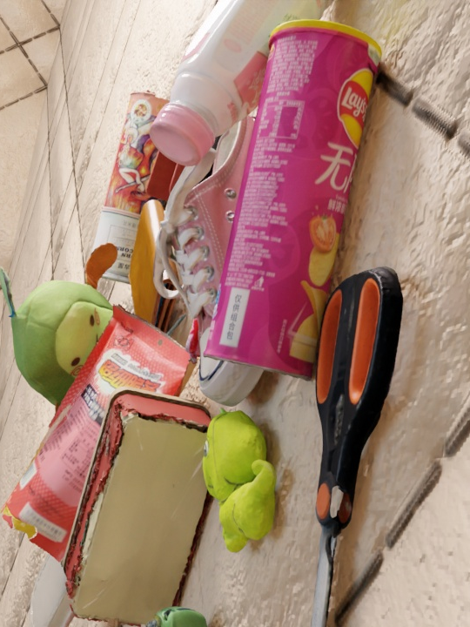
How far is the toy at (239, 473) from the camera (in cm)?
53.2
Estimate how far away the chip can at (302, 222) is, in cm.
50.0
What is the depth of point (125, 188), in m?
0.886
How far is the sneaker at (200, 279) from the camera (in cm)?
59.5
